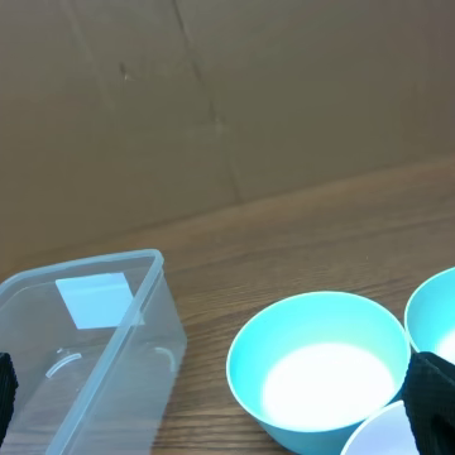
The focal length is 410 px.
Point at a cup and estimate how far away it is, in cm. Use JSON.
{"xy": [317, 359], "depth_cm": 32.1}
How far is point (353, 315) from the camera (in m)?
0.303
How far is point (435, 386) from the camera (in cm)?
8.2
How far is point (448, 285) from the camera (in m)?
0.292
